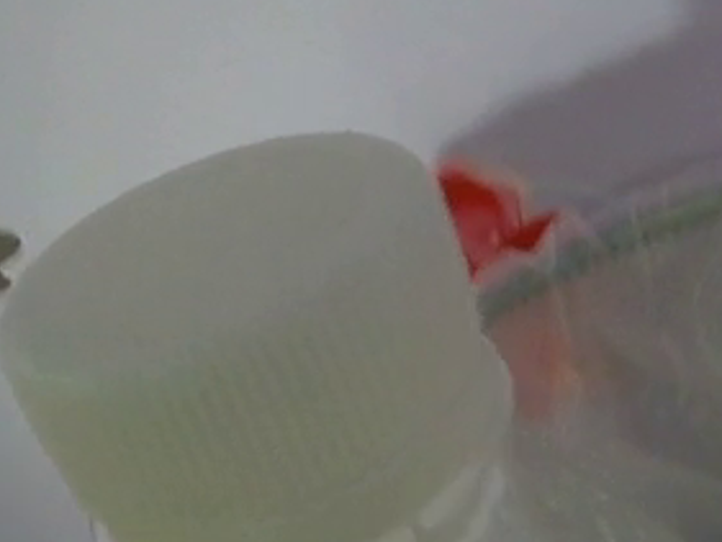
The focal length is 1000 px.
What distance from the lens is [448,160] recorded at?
32.5 centimetres

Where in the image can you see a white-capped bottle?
[258, 353]

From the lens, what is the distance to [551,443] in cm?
27.6

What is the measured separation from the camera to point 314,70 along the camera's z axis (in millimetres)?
304

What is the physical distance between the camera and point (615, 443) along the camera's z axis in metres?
0.281

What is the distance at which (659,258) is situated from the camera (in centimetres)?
25.8

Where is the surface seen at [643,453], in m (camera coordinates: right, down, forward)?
(0.081, 0.052, 0.283)

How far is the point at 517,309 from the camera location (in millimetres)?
261

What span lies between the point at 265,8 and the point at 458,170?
8.2cm

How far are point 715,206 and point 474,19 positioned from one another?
0.097 m

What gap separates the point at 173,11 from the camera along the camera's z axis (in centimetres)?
28.9

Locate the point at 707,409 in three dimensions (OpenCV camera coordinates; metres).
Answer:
(0.097, 0.039, 0.277)

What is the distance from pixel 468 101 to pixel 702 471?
0.132m

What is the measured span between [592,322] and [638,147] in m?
0.093

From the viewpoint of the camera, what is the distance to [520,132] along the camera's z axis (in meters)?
0.323
